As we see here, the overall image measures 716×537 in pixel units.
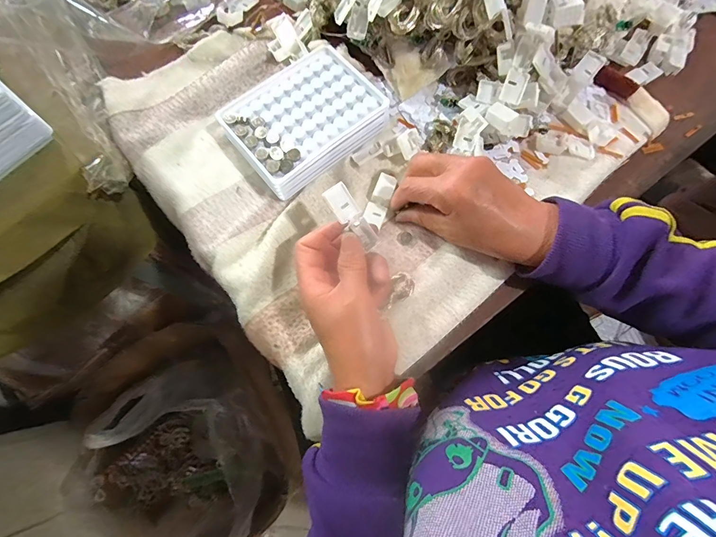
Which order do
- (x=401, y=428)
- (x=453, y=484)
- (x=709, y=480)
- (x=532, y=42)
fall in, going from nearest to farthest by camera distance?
(x=709, y=480) → (x=453, y=484) → (x=401, y=428) → (x=532, y=42)

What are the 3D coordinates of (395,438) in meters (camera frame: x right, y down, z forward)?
(0.027, 0.119, 0.260)

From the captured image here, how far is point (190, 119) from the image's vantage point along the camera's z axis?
360 mm

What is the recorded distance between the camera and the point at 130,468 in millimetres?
680

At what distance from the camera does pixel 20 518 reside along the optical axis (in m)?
0.539

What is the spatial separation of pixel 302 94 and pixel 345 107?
0.043 metres

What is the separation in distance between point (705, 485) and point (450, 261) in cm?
20.5

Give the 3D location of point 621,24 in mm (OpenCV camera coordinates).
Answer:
(273, -253, 385)

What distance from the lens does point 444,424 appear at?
0.880 ft

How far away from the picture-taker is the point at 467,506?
0.675ft

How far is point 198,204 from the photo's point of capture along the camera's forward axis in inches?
13.29

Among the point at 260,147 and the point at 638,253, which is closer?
the point at 638,253

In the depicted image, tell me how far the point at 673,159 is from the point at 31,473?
3.180 ft

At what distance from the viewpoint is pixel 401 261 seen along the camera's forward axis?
0.332 meters

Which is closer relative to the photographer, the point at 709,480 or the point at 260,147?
the point at 709,480

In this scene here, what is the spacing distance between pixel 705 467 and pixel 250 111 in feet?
1.247

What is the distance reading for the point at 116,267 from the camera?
0.433m

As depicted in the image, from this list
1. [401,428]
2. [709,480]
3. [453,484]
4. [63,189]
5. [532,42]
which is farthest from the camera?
[532,42]

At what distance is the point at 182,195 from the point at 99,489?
2.094 feet

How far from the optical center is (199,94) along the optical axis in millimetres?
363

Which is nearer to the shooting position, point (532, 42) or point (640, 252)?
point (640, 252)

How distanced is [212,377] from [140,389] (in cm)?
14.0

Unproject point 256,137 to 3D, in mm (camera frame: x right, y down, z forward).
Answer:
(-88, -115, 324)
